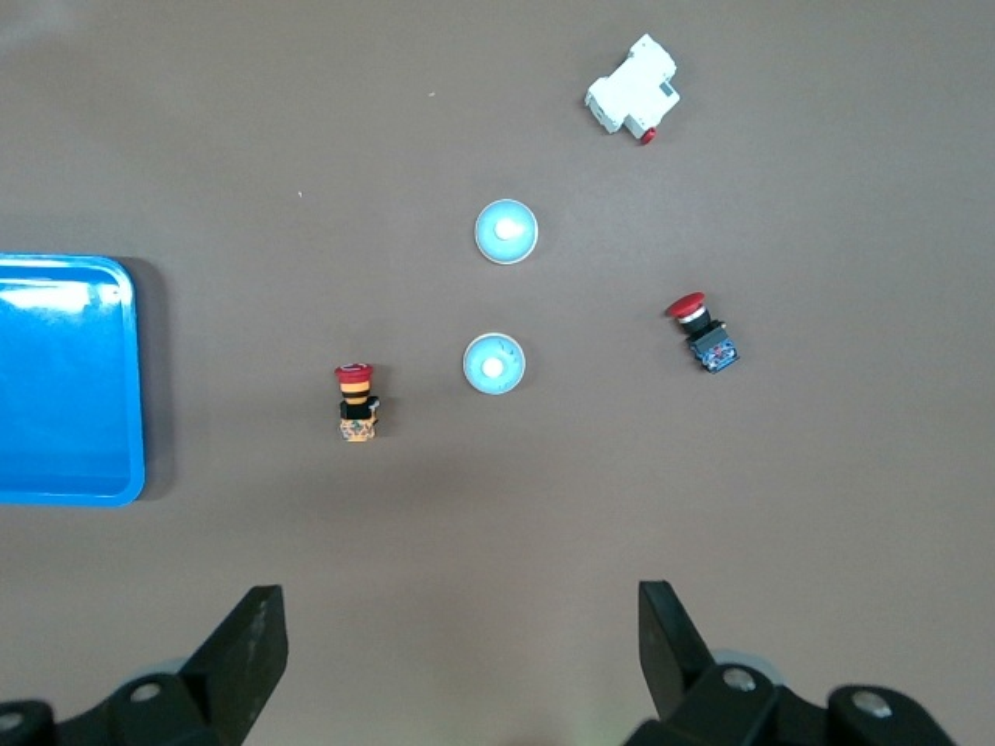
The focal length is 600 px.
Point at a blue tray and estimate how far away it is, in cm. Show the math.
Position in the image: (70, 392)
Endpoints: (72, 257), (72, 504)
Size in the image = 504 − 257 = 247 px
True size ≈ 26.1 cm
Depth = focal length × true size / size in the image = 600 × 26.1 / 247 = 63.4 cm
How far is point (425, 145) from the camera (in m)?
0.606
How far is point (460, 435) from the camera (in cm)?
64.9
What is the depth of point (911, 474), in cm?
64.1
